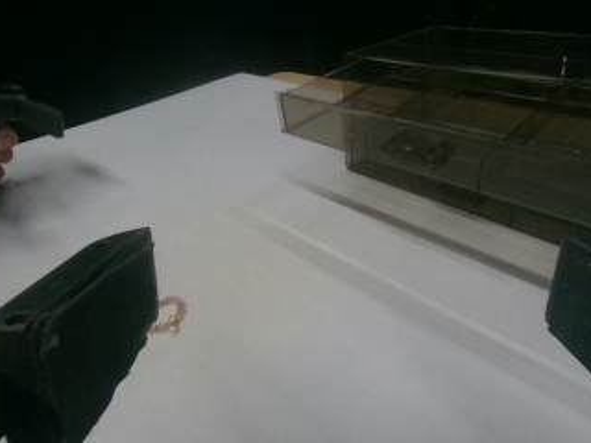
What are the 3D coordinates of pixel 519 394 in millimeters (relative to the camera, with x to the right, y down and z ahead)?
(102, 79, 178)

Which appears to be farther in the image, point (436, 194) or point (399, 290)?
point (436, 194)

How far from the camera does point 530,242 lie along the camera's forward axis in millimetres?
264

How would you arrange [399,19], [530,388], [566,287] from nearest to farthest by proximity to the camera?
[566,287] < [530,388] < [399,19]

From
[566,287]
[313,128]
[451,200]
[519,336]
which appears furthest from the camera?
[451,200]

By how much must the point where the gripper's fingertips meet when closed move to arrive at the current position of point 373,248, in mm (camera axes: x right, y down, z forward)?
(42, 12, 165)

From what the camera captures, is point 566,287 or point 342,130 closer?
point 566,287

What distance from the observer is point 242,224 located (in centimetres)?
31.9

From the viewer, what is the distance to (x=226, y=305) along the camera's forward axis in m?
0.247

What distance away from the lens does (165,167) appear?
1.387ft

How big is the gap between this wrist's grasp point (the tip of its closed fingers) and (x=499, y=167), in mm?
120

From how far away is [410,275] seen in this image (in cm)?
25.0

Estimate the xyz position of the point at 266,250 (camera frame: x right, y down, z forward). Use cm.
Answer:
(-2.0, 2.1, 28.9)

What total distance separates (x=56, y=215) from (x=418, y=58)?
0.358 metres

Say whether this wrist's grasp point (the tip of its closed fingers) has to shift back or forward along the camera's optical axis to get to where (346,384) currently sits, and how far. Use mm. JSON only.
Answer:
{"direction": "forward", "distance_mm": 82}

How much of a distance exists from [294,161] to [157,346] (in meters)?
0.232

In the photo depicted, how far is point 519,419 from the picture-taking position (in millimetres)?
169

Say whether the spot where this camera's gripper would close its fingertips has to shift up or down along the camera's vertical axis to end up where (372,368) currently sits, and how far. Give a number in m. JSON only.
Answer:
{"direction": "down", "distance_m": 0.067}

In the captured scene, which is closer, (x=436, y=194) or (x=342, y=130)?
(x=342, y=130)

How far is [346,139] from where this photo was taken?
0.251 meters

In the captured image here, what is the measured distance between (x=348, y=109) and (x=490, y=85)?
0.328 ft

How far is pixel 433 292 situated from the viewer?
0.779 feet

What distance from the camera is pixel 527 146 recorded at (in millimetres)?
176

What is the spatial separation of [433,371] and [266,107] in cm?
43.5

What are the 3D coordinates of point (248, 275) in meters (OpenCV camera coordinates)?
(-0.031, 0.036, 0.267)

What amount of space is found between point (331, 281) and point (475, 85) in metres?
0.160

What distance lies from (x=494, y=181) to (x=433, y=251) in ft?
0.273
